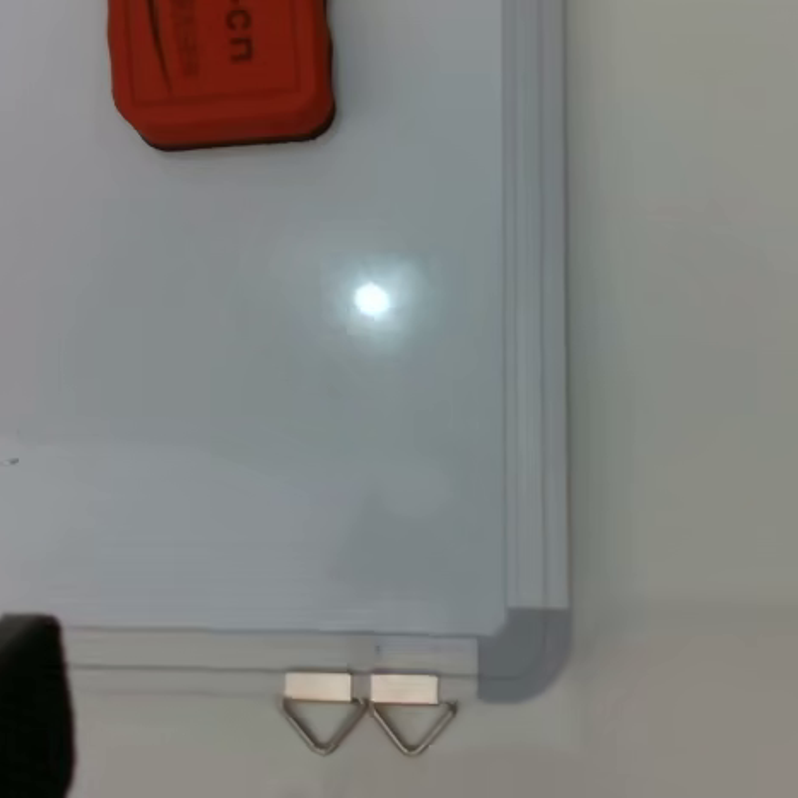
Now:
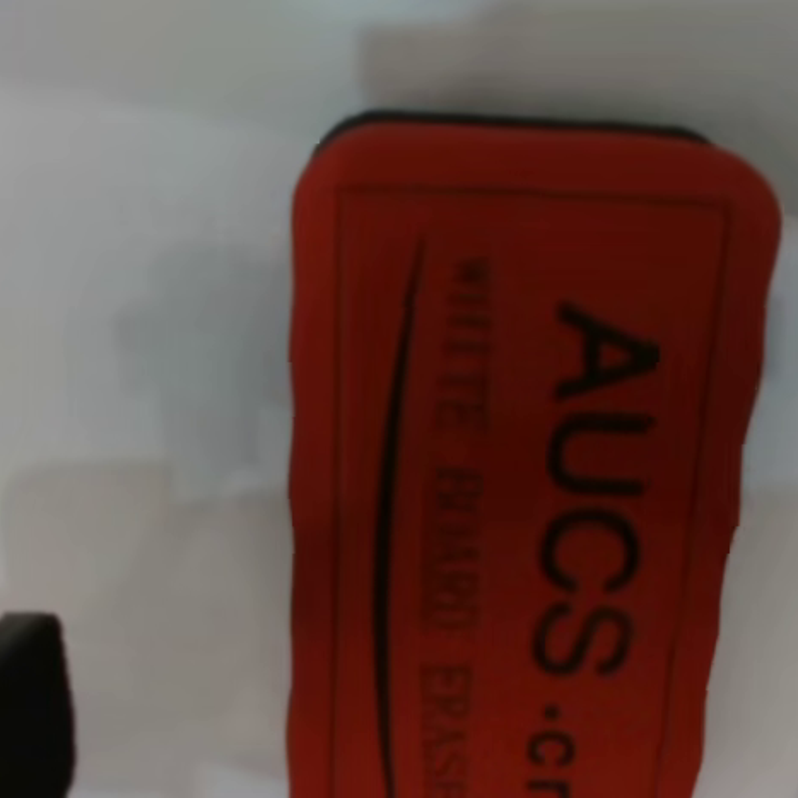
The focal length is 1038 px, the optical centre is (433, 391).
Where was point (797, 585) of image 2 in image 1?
[398, 5]
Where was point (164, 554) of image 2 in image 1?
[35, 24]
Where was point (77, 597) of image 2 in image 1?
out of view
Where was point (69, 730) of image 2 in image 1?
on the gripper
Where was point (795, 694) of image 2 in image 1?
[416, 78]
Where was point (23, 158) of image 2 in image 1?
out of view
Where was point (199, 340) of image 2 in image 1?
out of view
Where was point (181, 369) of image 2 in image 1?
out of view
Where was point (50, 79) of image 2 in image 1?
out of view
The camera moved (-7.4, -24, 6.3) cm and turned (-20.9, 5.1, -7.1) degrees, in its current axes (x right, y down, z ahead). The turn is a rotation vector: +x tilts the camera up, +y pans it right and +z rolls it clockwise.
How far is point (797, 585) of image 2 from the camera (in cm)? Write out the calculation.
Same point in image 1: (398, 5)
Lens distortion: small
Without the rotation = (398, 5) rotated by (20.9, -5.1, 7.1) degrees = (372, -533)
Parallax in y = -533 - 585 = -1118 px
Pixels from centre = -533 - 391 = -924 px
Depth = (focal length * move down - pixels from centre * move ahead) / parallax = (1038 * (-24) - (-924) * 6.3) / (-1118) = (-24912 - (-5821.2)) / (-1118) = -19090.8 / (-1118) = 17.1 cm
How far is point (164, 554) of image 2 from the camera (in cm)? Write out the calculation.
Same point in image 1: (35, 24)
Lens distortion: small
Without the rotation = (35, 24) rotated by (20.9, -5.1, 7.1) degrees = (-103, -598)
Parallax in y = -598 - 554 = -1152 px
Pixels from centre = -598 - 391 = -989 px
Depth = (focal length * move down - pixels from centre * move ahead) / parallax = (1038 * (-24) - (-989) * 6.3) / (-1152) = (-24912 - (-6230.7)) / (-1152) = -18681.3 / (-1152) = 16.2 cm
